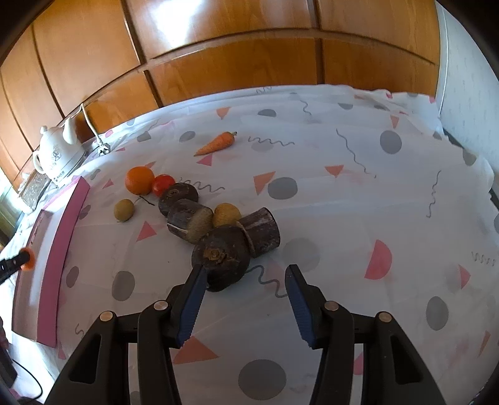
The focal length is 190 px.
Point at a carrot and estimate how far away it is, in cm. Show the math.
Pixel: (217, 143)
Edges: (199, 155), (235, 134)
Span in the image = sqrt((235 - 199)^2 + (155 - 134)^2) = 42 px
Physical span ≈ 5.8 cm
Depth = focal length * physical span / span in the image = 190 * 5.8 / 42 = 26.2 cm
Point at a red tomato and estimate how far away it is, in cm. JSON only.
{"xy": [163, 184], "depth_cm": 20.4}
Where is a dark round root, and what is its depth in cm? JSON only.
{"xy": [223, 254], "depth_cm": 12.7}
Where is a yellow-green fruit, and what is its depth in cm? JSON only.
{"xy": [124, 210], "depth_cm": 19.5}
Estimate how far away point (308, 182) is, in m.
0.190
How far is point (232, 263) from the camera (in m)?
0.124
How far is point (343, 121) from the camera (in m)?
0.241
